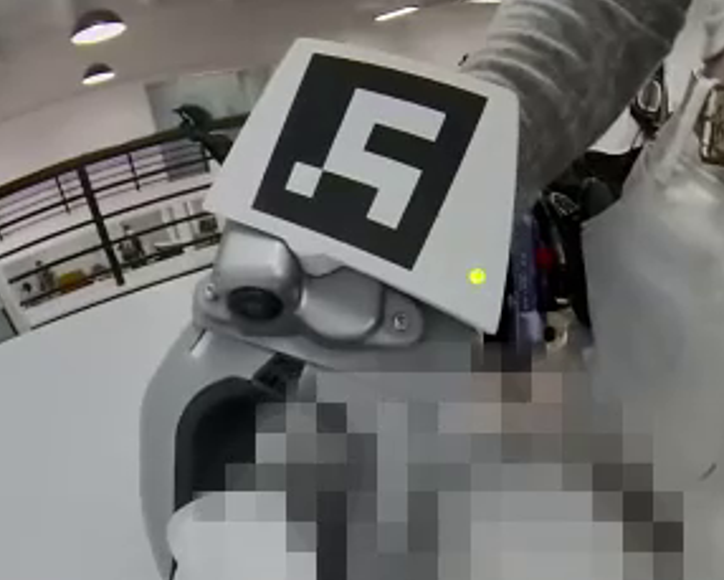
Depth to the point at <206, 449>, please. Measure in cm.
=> 13.0 centimetres
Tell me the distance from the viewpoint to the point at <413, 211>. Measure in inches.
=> 4.1 inches
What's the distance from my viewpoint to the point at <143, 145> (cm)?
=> 255.5 centimetres
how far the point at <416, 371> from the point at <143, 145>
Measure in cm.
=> 310.3 centimetres
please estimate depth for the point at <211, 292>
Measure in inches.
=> 4.9 inches
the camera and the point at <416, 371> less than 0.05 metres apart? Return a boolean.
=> false
